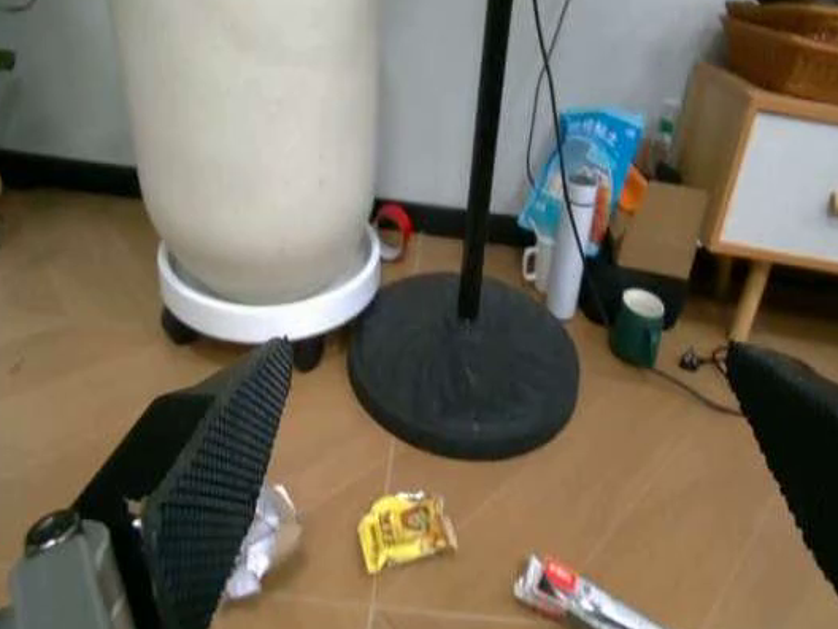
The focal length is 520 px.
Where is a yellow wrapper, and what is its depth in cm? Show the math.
Pixel: (405, 528)
Opposite edges: (359, 541), (445, 514)
Apparent size = √((445 − 359)² + (541 − 514)²) = 90 px
True size ≈ 11.9 cm
Depth = focal length × true size / apparent size = 520 × 11.9 / 90 = 68.8 cm
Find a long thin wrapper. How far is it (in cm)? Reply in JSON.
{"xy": [605, 625], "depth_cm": 60.6}
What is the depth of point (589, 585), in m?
0.633
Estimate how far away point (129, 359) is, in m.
0.881
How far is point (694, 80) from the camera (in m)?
1.151
